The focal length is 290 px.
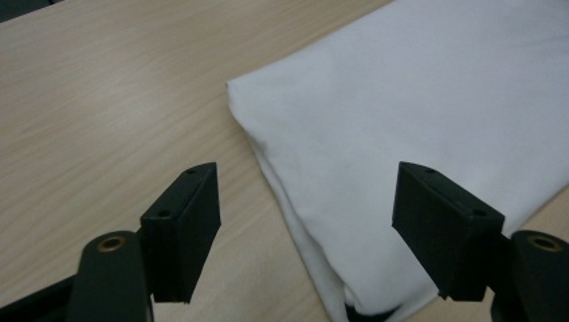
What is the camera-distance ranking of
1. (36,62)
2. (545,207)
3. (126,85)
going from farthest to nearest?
(36,62), (126,85), (545,207)

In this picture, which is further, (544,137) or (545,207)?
(544,137)

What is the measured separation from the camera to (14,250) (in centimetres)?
15.8

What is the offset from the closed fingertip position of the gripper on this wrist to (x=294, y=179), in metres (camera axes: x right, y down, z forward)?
(-0.004, 0.003, 0.058)

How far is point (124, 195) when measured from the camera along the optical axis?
17.4cm

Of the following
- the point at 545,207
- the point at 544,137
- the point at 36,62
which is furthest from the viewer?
the point at 36,62

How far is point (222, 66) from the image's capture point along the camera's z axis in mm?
235

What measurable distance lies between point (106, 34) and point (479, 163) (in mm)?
319

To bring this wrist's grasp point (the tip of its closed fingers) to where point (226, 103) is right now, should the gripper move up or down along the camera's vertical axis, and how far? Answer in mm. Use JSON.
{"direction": "up", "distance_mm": 49}

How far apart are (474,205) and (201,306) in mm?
125

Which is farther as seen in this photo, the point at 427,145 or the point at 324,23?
the point at 324,23

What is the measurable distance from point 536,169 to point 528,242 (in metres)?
0.14

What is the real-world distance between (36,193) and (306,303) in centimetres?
17.4

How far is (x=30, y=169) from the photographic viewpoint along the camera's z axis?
0.19 meters

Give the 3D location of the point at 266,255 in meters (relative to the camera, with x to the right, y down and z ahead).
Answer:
(-0.009, 0.049, 0.151)

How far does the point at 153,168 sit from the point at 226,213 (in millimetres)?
59

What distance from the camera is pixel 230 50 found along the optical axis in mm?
246

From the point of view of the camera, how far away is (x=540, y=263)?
0.06m

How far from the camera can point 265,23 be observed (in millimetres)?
265

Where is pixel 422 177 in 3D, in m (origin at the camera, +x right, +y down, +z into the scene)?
(0.041, 0.005, 0.086)

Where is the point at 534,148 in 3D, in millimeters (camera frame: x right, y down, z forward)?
(154, -8, 178)

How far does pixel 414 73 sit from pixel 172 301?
0.715 ft

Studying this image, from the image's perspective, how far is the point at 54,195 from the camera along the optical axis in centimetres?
17.6

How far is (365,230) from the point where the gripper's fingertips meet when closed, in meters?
0.06

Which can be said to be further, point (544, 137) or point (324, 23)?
point (324, 23)

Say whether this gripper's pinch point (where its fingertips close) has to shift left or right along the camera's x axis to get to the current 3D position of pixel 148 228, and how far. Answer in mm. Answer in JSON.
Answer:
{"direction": "left", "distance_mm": 42}

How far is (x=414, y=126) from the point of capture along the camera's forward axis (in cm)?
19.1
